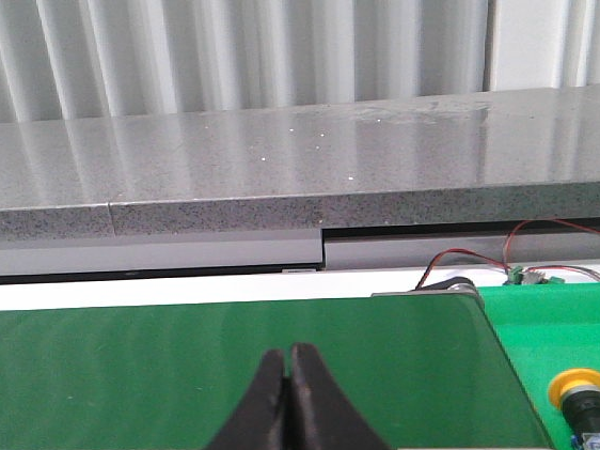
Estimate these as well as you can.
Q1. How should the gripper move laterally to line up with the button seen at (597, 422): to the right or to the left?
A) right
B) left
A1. A) right

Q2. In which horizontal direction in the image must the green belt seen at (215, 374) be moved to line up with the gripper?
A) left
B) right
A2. B) right

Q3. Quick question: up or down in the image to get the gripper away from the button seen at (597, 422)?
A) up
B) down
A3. A) up

